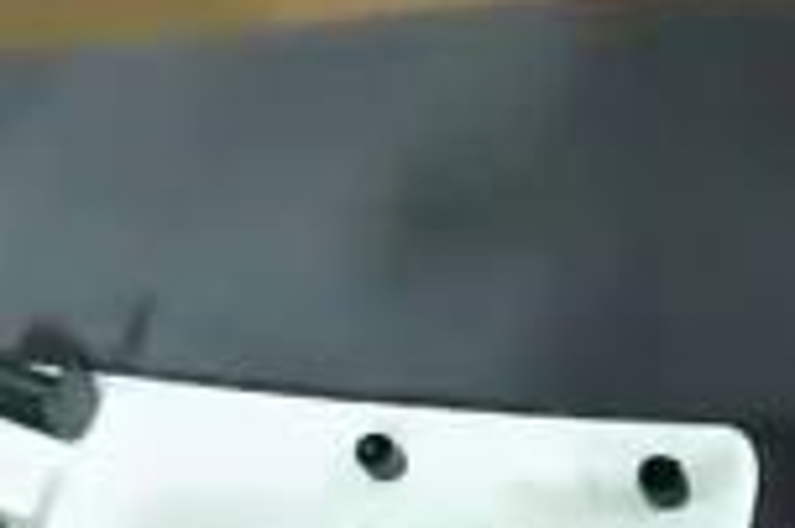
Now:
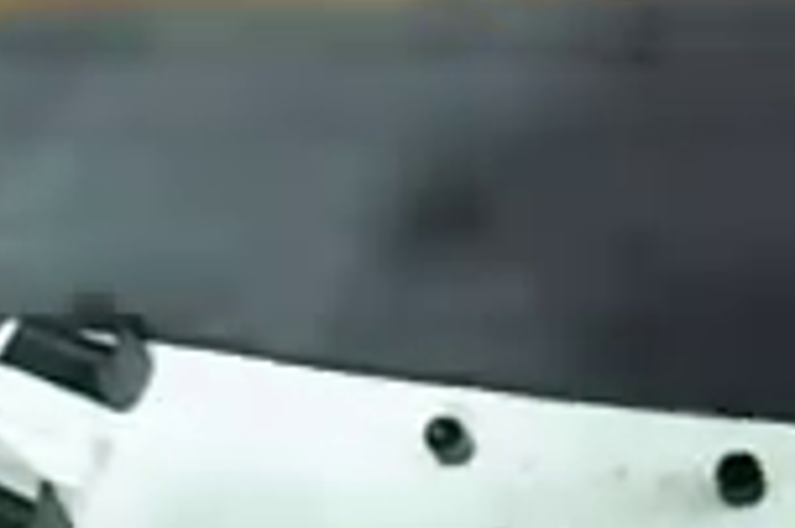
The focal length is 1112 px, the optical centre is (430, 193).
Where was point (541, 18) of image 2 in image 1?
[469, 34]
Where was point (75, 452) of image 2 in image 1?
[26, 483]
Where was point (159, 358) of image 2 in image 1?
[105, 388]
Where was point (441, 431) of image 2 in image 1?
[373, 447]
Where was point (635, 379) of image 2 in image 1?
[574, 387]
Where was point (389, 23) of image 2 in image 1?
[323, 46]
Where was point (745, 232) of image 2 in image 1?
[669, 237]
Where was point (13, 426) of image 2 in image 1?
out of view
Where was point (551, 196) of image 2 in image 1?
[479, 210]
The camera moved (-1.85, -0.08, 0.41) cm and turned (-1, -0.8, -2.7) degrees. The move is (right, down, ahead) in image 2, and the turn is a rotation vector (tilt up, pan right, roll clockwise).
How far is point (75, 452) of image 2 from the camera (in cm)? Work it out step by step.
In image 1: (26, 483)
Lens distortion: too large to triangulate
Estimated depth: about 34.8 cm
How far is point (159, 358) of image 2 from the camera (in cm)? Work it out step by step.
In image 1: (105, 388)
Lens distortion: too large to triangulate
Estimated depth: about 36.5 cm
